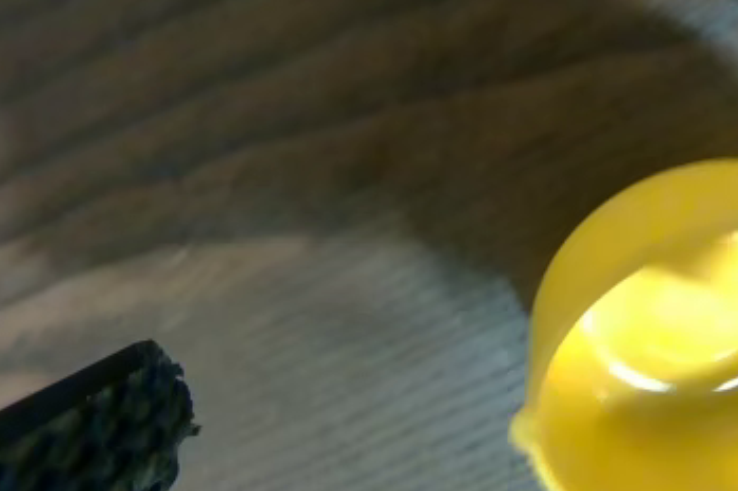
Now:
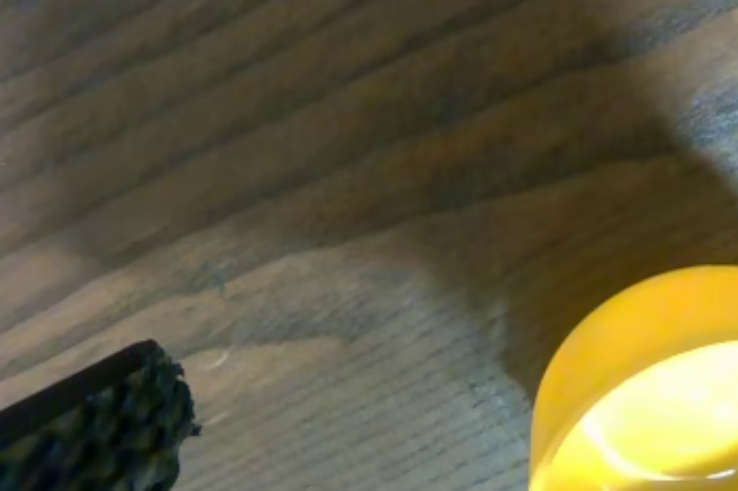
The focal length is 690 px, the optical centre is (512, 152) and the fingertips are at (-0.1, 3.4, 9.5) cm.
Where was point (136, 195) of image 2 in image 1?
[76, 73]
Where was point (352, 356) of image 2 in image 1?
[321, 258]
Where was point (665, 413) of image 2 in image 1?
[666, 317]
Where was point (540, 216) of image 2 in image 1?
[533, 109]
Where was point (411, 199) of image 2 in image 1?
[392, 85]
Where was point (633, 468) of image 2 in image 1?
[633, 377]
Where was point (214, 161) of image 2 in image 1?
[174, 35]
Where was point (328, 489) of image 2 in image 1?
[291, 401]
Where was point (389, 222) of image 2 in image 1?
[368, 110]
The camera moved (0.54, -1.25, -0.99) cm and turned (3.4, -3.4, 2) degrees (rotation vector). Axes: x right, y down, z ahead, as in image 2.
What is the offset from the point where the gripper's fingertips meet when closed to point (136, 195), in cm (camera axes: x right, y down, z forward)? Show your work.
In image 1: (76, 73)
Lens distortion: small
Without the rotation = (76, 73) rotated by (-3.4, 3.4, -2) degrees = (131, 130)
Disparity in y = 130 - 195 = -65 px
Pixels from centre = 130 - 152 = -22 px
Depth = (focal length · move down - pixels from centre · move ahead) / disparity = (690 · (-1.25) - (-22) · (-0.99)) / (-65) = (-862.5 - 21.78) / (-65) = -884.28 / (-65) = 13.6 cm
Right of the camera = (x - centre x) · depth / focal length = (136 - 512) · 13.6 / 690 = -7.4 cm
Down from the camera = (y - centre y) · depth / focal length = (195 - 152) · 13.6 / 690 = 0.8 cm
From the fingertips = (right, down, depth) - fingertips = (-7.4, 0.8, 13.6) - (-0.1, 3.4, 9.5) = (-7.3, -2.6, 4.1) cm
Is that point where the fingertips would close? no
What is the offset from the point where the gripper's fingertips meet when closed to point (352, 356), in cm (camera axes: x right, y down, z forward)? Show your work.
In image 1: (321, 258)
Lens distortion: small
Without the rotation = (321, 258) rotated by (-3.4, 3.4, -2) degrees = (367, 304)
Disparity in y = 304 - 356 = -52 px
Pixels from centre = 304 - 152 = 152 px
Depth = (focal length · move down - pixels from centre · move ahead) / disparity = (690 · (-1.25) - 152 · (-0.99)) / (-52) = (-862.5 - (-150.48)) / (-52) = -712.02 / (-52) = 13.7 cm
Right of the camera = (x - centre x) · depth / focal length = (352 - 512) · 13.7 / 690 = -3.2 cm
Down from the camera = (y - centre y) · depth / focal length = (356 - 152) · 13.7 / 690 = 4.1 cm
From the fingertips = (right, down, depth) - fingertips = (-3.2, 4.1, 13.7) - (-0.1, 3.4, 9.5) = (-3.1, 0.7, 4.2) cm
Is that point where the fingertips would close? no
